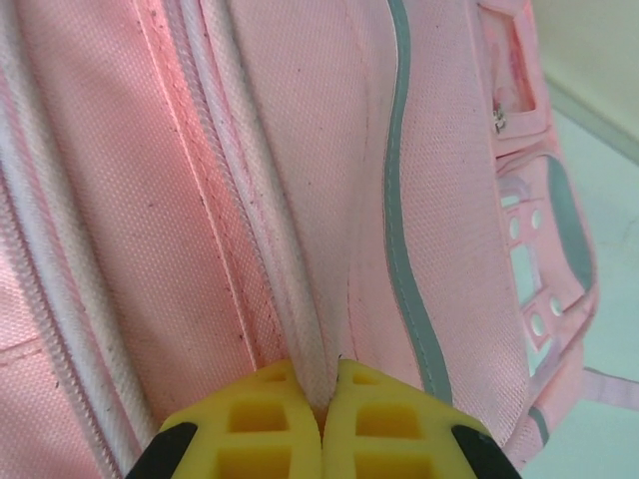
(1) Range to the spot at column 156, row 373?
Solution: 87 millimeters
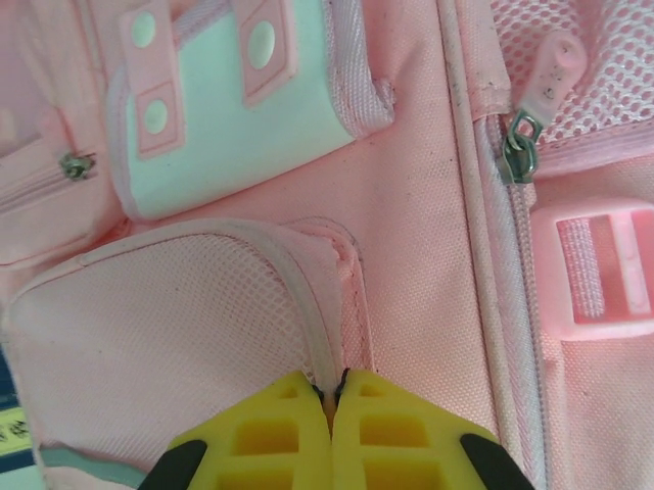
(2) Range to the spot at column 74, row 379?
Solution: 139 millimeters
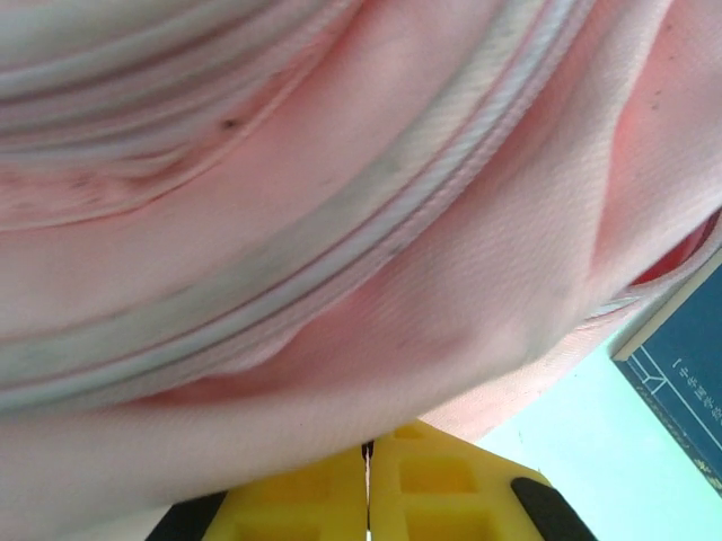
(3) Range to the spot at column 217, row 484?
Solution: 62 millimeters
